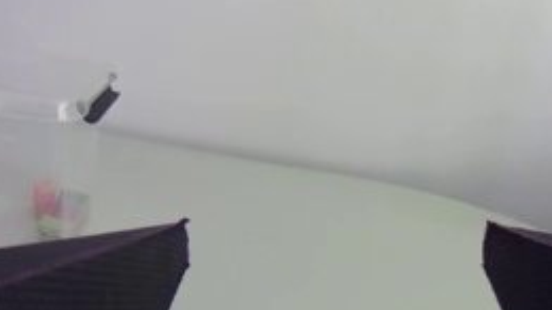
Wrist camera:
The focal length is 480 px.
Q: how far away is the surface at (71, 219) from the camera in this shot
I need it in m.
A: 0.452 meters
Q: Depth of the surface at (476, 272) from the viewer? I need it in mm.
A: 546 millimeters
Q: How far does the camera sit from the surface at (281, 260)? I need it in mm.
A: 526 millimeters
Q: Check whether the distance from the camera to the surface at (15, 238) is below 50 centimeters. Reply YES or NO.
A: YES
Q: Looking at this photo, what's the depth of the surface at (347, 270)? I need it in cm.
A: 52.4 centimeters
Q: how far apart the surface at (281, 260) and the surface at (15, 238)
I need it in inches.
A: 11.1 inches
